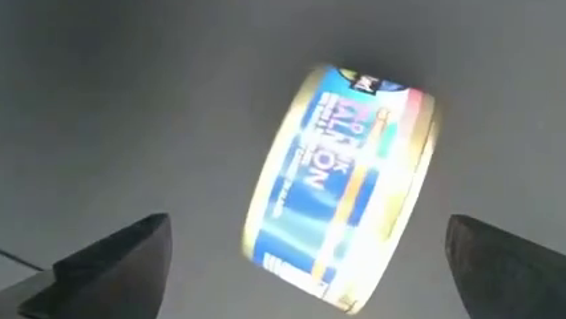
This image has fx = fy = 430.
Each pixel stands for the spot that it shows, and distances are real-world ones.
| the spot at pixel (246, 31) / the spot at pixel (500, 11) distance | 10.5cm. |
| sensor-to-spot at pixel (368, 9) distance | 18.2cm. |
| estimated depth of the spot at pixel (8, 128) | 24.0cm. |
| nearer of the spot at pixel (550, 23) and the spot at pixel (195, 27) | The spot at pixel (550, 23). |
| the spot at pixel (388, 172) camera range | 12.3cm. |
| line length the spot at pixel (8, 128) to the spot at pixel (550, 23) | 27.2cm. |
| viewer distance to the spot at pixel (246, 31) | 19.5cm. |
